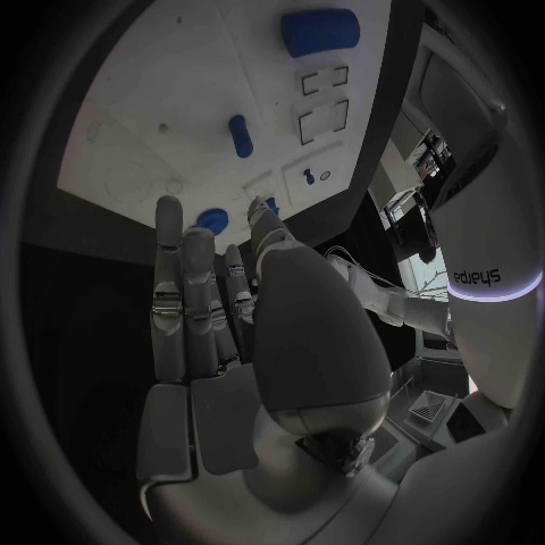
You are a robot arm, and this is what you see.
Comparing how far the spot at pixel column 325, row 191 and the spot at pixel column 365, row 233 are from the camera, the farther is the spot at pixel column 365, row 233.
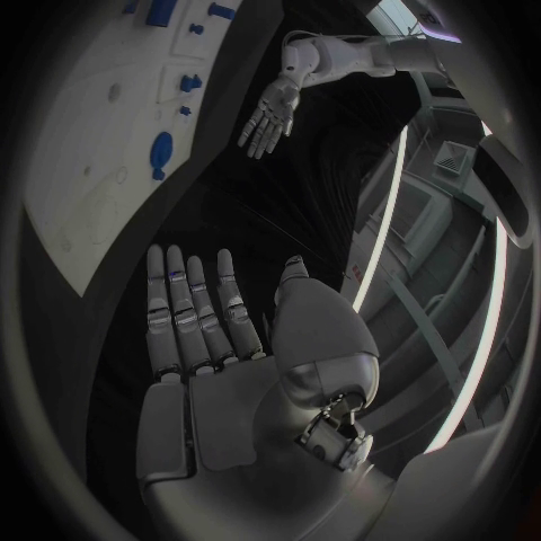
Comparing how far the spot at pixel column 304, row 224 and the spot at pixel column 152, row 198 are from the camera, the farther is the spot at pixel column 304, row 224.
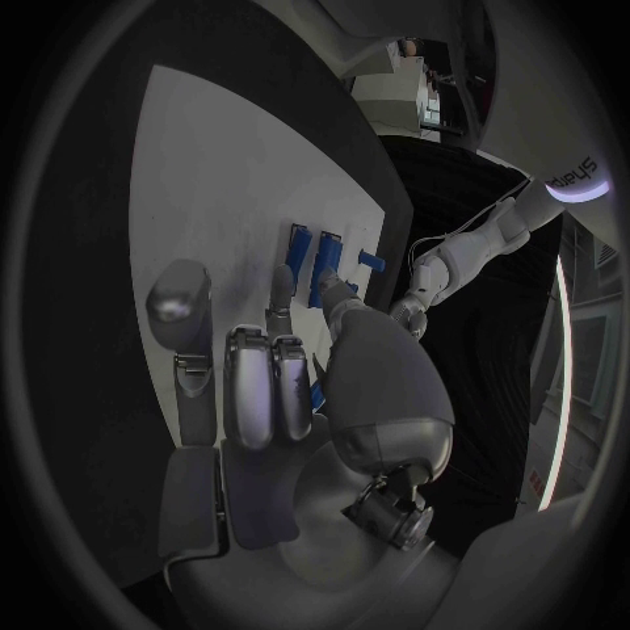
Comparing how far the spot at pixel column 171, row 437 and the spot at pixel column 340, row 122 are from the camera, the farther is the spot at pixel column 340, row 122.
